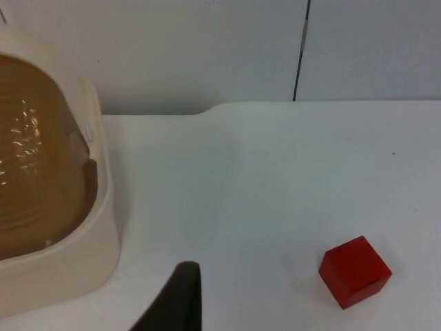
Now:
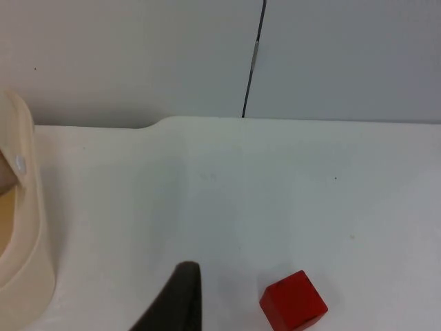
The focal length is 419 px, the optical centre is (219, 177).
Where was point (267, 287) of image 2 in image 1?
[327, 252]
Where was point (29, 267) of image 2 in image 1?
[100, 223]
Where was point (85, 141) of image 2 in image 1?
[143, 128]
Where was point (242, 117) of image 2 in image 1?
[294, 100]
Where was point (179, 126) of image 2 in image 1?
[231, 111]
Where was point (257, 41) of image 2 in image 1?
[306, 20]
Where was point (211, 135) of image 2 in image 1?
[263, 118]
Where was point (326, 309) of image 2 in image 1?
[390, 273]
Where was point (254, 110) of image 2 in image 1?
[305, 92]
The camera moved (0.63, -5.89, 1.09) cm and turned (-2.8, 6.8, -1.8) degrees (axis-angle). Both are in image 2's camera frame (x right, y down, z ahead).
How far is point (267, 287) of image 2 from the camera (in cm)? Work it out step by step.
In image 1: (327, 252)
Lens distortion: small
Corrected for the turn = (327, 252) rotated by (2.8, -6.8, 1.8) degrees = (273, 232)
Disparity in y = 232 - 287 = -55 px
Pixels from centre = 232 - 177 = 55 px
Depth = (focal length * move down - pixels from centre * move ahead) / disparity = (419 * (-5.89) - 55 * 1.09) / (-55) = (-2467.91 - 59.95) / (-55) = -2527.86 / (-55) = 46.0 cm
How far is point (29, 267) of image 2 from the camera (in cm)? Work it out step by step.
In image 1: (100, 223)
Lens distortion: small
Corrected for the turn = (100, 223) rotated by (2.8, -6.8, 1.8) degrees = (44, 199)
Disparity in y = 199 - 267 = -68 px
Pixels from centre = 199 - 177 = 22 px
Depth = (focal length * move down - pixels from centre * move ahead) / disparity = (419 * (-5.89) - 22 * 1.09) / (-68) = (-2467.91 - 23.98) / (-68) = -2491.89 / (-68) = 36.6 cm
